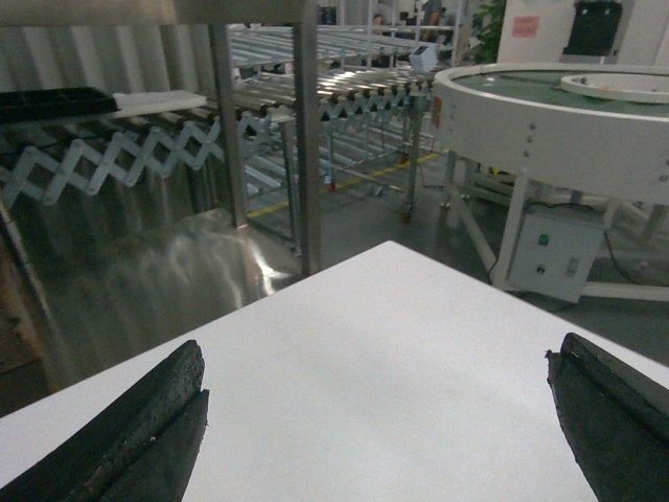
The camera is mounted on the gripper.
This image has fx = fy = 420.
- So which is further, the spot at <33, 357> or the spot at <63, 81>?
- the spot at <63, 81>
